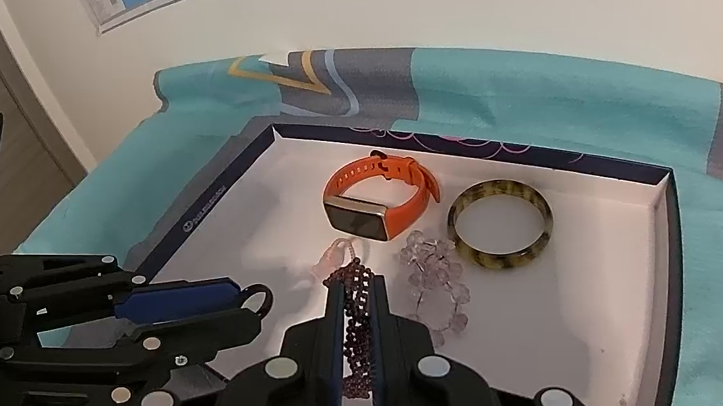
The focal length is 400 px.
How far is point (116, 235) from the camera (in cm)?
32.7
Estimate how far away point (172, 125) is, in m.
0.475
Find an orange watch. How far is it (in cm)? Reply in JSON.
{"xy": [358, 217], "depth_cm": 23.0}
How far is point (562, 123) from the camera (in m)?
0.267
